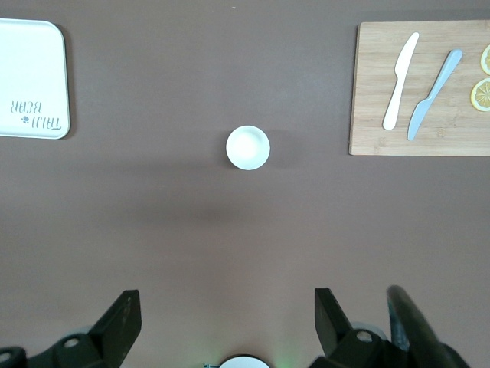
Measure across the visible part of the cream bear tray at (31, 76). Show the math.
Physical size ~ 22.2 cm
Edge pixels: (35, 21), (35, 138)
Size in pixels = 138 - 21 = 117 px
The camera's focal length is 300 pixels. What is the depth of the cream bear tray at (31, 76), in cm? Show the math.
Distance from the camera = focal length * physical size / size in pixels = 300 * 22.2 / 117 = 56.9 cm
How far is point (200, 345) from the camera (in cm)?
69.9
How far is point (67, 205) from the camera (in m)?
0.638
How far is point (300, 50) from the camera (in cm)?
55.4
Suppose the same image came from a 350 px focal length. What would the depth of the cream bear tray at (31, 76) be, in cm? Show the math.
Distance from the camera = focal length * physical size / size in pixels = 350 * 22.2 / 117 = 66.4 cm
